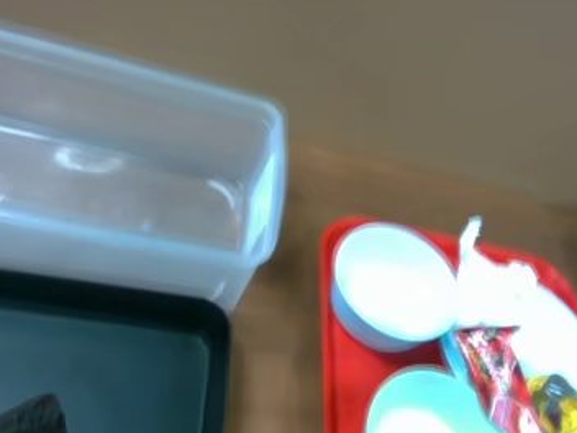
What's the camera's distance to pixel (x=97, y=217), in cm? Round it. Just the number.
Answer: 48
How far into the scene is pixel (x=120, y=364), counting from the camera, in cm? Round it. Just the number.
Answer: 40
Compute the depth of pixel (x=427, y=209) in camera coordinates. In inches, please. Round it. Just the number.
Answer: 24
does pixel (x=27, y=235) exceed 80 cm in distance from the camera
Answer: no
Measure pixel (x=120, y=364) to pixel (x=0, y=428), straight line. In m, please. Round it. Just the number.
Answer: 0.33
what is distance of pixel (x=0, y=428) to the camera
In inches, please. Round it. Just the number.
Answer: 3
